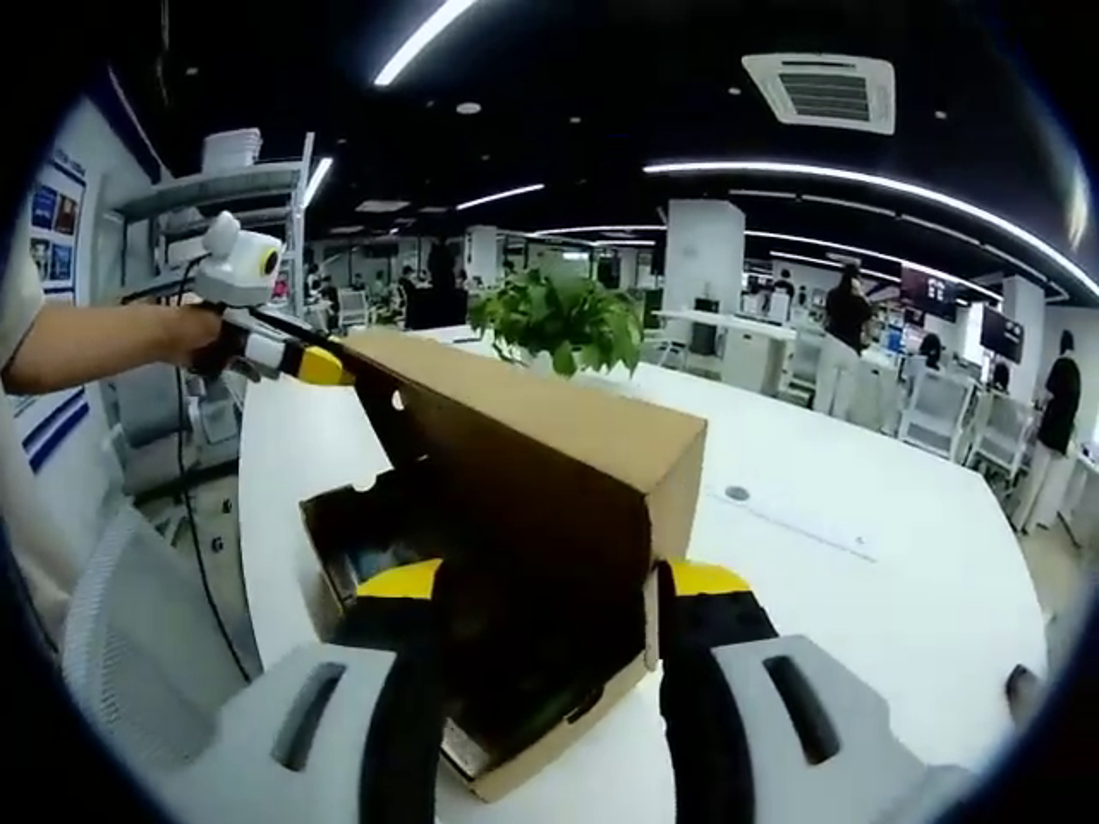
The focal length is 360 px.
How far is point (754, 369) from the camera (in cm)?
278.9
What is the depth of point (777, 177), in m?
3.284
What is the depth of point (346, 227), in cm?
524.4
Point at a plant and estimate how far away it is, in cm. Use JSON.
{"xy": [570, 318], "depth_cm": 67.1}
